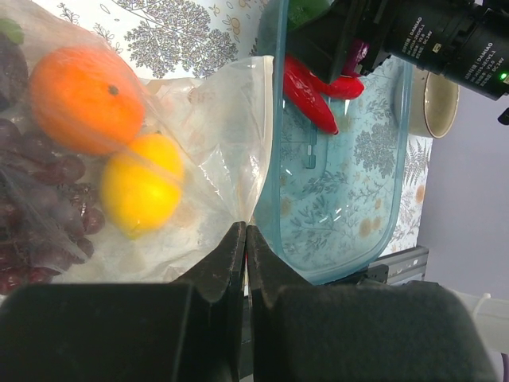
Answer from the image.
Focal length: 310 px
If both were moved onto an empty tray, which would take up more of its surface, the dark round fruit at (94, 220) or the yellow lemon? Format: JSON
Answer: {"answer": "the yellow lemon"}
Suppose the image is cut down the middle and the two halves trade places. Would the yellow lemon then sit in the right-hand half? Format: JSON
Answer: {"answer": "yes"}
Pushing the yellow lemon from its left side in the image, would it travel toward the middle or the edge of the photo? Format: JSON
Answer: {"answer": "the middle"}
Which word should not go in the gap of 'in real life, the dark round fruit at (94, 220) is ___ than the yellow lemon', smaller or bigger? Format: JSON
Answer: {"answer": "bigger"}
